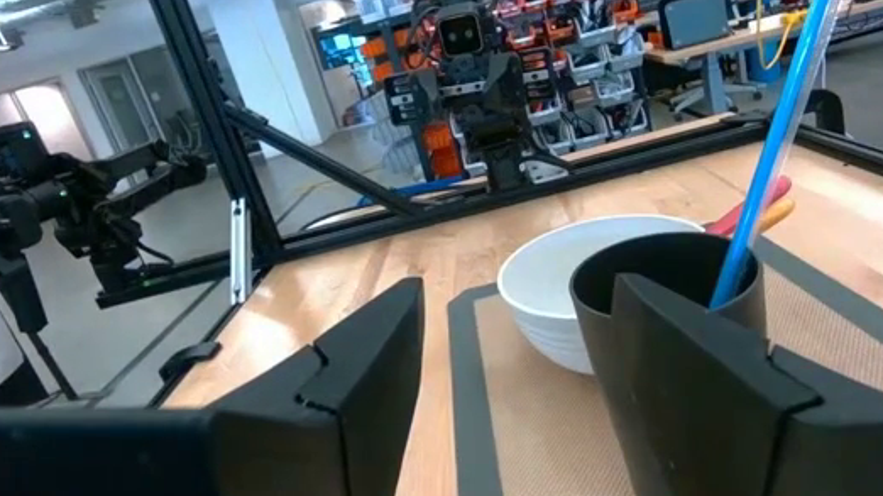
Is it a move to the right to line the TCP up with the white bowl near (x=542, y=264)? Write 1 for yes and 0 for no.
1
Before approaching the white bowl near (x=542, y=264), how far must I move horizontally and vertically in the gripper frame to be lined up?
50mm right / 143mm down
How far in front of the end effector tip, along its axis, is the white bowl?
295mm
